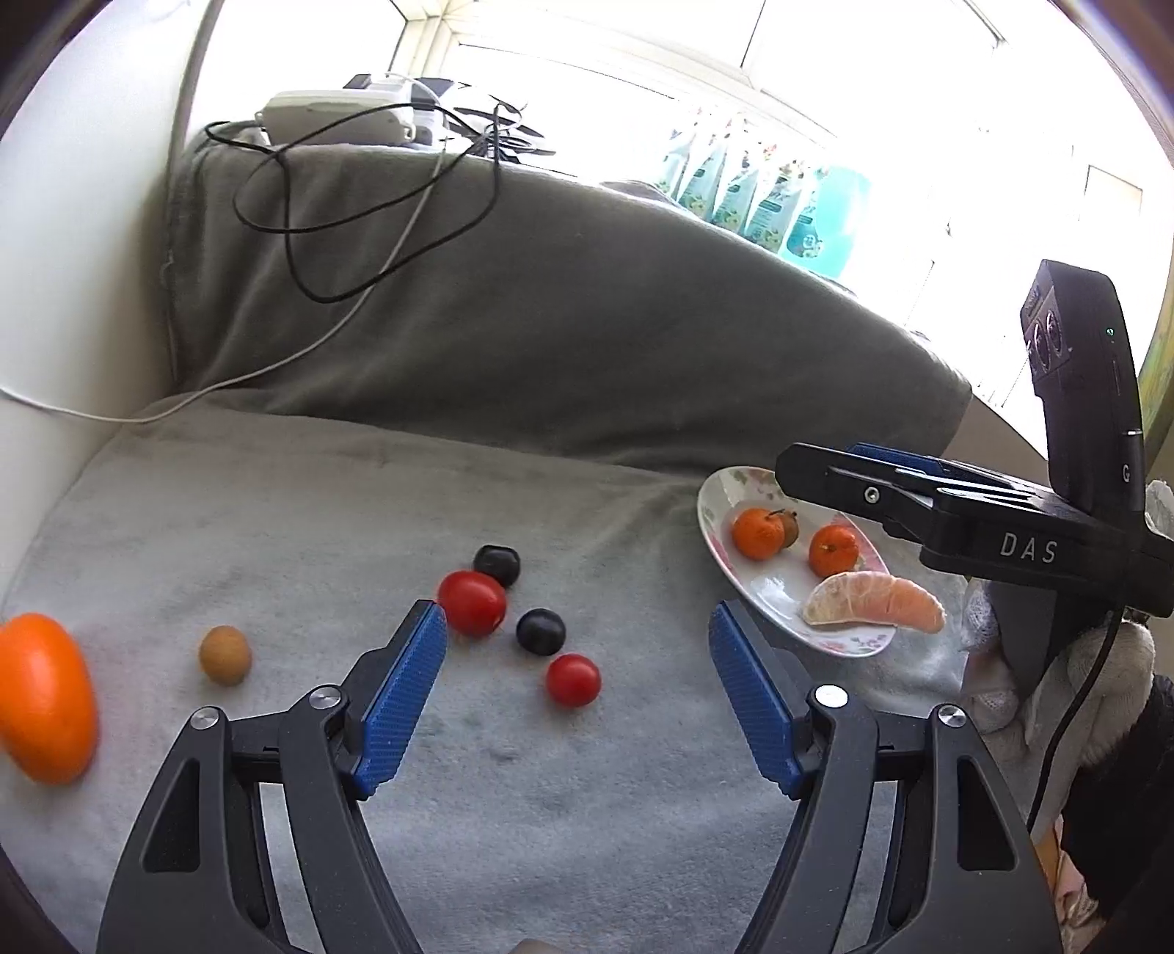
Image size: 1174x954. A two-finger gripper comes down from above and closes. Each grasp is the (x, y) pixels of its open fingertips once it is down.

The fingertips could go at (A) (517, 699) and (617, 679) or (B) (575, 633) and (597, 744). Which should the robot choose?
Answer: A

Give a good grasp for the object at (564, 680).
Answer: [[527, 658], [612, 713]]

